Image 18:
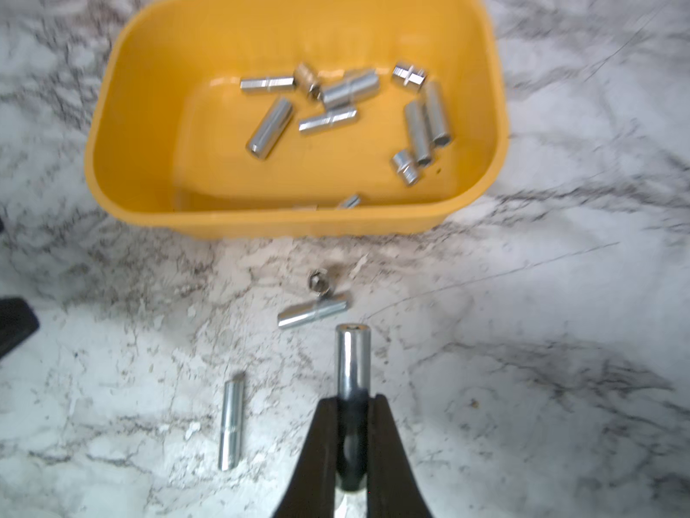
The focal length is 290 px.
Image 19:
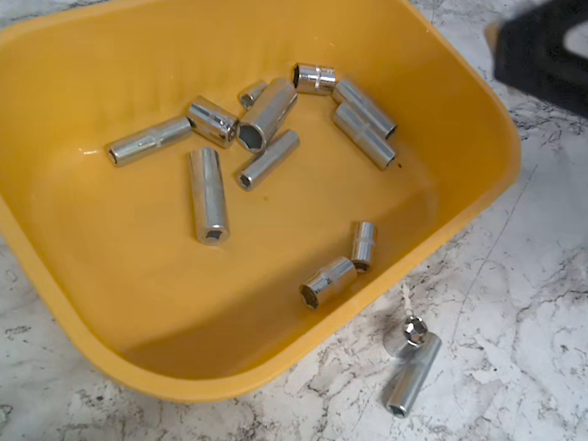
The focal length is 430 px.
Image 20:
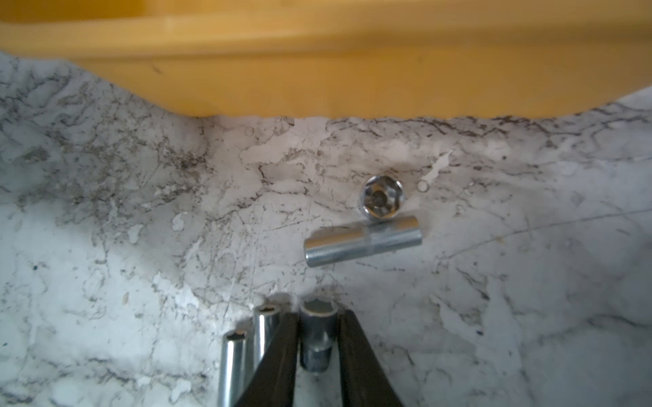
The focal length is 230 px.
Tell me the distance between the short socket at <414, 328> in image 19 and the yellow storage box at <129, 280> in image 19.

138 millimeters

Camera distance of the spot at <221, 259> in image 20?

110 millimeters

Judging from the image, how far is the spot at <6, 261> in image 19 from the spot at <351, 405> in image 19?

166 millimeters

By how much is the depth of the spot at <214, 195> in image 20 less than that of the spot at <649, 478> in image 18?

51 millimeters

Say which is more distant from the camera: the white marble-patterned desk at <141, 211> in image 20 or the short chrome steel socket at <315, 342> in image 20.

The white marble-patterned desk

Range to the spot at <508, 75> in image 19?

134 millimeters

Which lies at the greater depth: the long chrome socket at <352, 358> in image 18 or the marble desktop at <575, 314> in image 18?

The marble desktop

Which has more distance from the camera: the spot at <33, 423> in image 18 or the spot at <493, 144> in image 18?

The spot at <33, 423> in image 18

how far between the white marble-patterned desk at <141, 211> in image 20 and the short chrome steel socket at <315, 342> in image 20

106 millimeters

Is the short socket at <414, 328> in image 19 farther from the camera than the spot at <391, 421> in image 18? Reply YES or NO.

YES

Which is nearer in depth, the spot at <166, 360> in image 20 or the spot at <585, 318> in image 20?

The spot at <585, 318> in image 20

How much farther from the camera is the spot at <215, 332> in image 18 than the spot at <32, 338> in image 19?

38 millimeters

